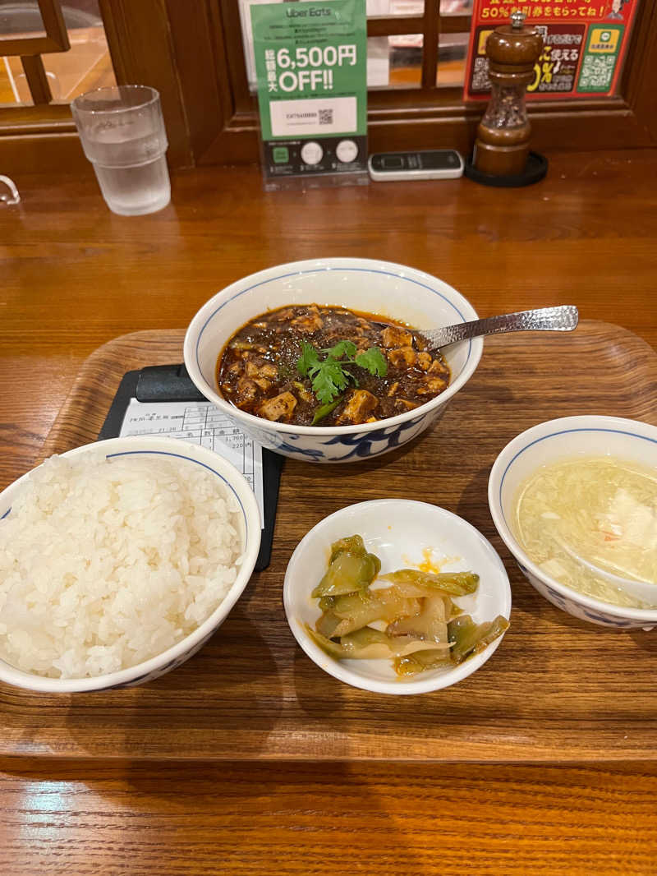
(1) Judge whether the black receipt holder lies more than 200 millimetres away from the camera.
Solution: Yes
(2) If you measured from the camera, would the surface at (x=608, y=537) or the wooden pepper grinder be closer? Answer in a sentence.
Solution: I'd say the surface at (x=608, y=537).
(3) How far apart are the pickled vegetable at (x=395, y=613) and the mapo tofu at (x=328, y=367) in real space, point to point? (in millimetres) No need to be exact. Tell me briefly.
Solution: Roughly 138 millimetres in a straight line.
(4) the surface at (x=191, y=58) or the small white dish at (x=395, y=553) nearer to camera
Answer in a sentence.
Solution: The small white dish at (x=395, y=553) is nearer.
(5) From where this photo was taken, how far away is the mapo tofu? (in millimetres) No need to be exact. Tell me briefly.
Solution: Depth: 463 millimetres.
(6) From this vantage point, how far off is the blue and white ceramic bowl at (x=345, y=292)? (in millimetres) No need to be exact. Answer in a sentence.
Solution: The camera is 540 millimetres from the blue and white ceramic bowl at (x=345, y=292).
(7) Measure the blue and white ceramic bowl at (x=345, y=292) to the black receipt holder at (x=187, y=390), straight line. (in millimetres) No need to be exact. Tell me briefly.
Solution: 116 millimetres or so.
(8) Estimate how far the wooden pepper grinder at (x=508, y=109) lies from the small white dish at (x=395, y=553) in the physical scene. (in millimetres) No need to be exact. Tell me briefly.
Solution: Around 456 millimetres, point to point.
